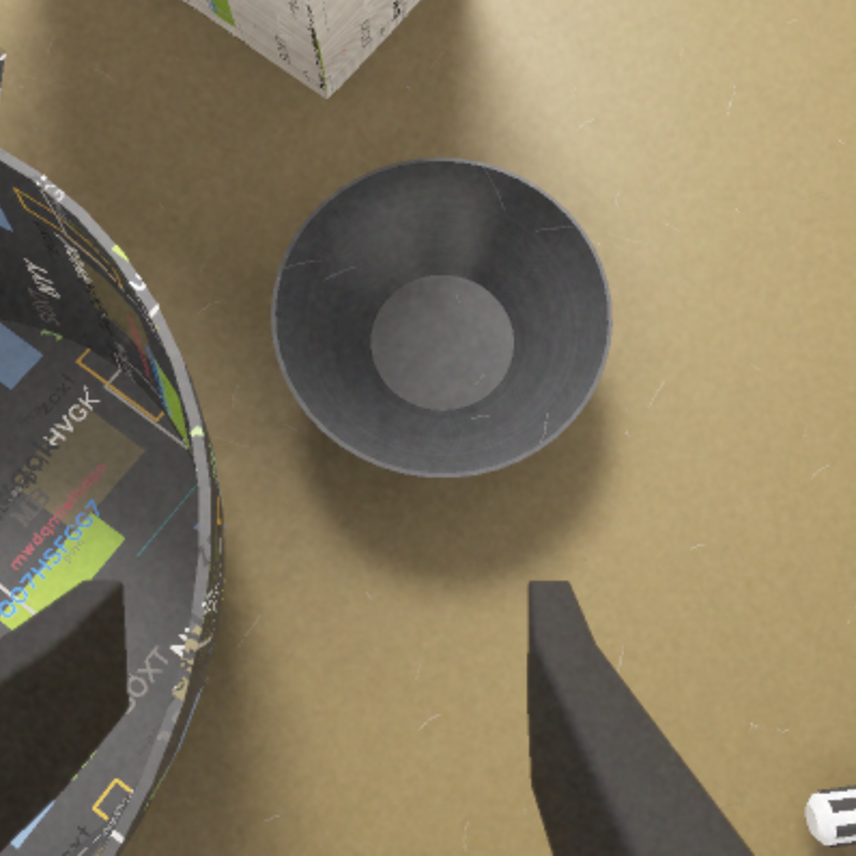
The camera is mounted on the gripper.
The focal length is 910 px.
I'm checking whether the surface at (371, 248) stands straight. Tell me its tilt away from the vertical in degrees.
Approx. 42 degrees.
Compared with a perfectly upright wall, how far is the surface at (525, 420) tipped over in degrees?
Approx. 40 degrees.
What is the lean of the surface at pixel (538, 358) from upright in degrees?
Approx. 44 degrees.
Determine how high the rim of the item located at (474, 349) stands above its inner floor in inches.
Approx. 1.5 inches.
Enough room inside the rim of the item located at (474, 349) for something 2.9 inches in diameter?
Yes.
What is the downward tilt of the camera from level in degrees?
Approx. 77 degrees.
